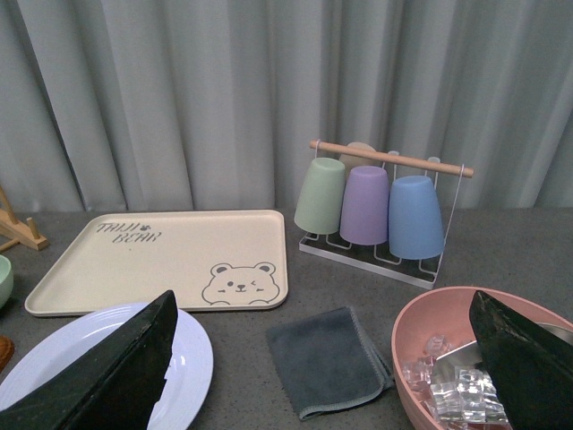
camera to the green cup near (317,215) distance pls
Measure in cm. 57.4 cm
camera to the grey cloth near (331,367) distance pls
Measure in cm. 41.5 cm
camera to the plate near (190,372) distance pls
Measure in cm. 39.1 cm
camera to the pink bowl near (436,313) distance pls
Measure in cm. 40.4 cm
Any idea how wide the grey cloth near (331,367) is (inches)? 4.7 in
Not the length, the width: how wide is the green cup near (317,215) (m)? 0.069 m
